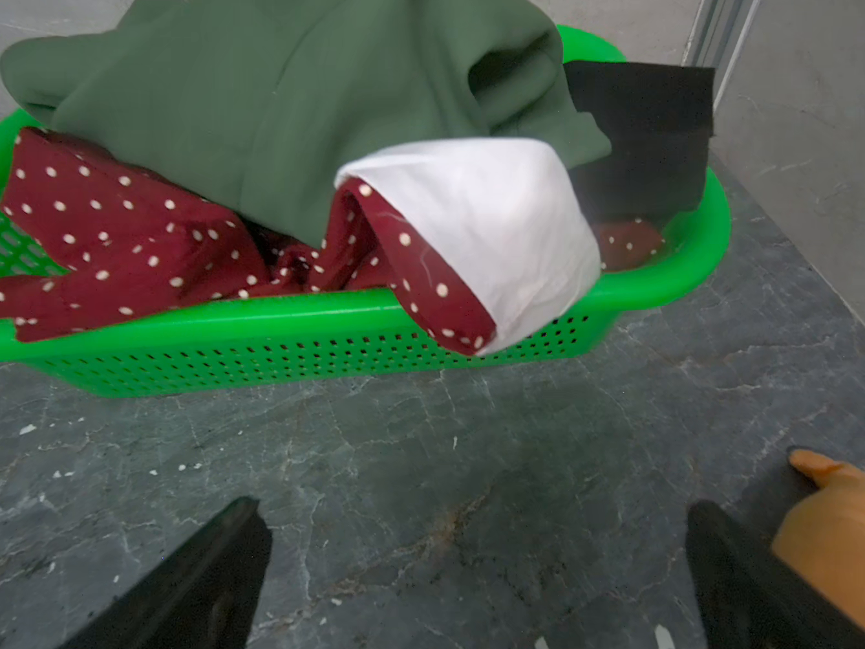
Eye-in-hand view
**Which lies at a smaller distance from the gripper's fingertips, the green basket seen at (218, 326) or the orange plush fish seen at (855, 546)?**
green basket

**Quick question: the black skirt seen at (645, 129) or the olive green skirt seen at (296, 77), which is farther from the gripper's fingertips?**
black skirt

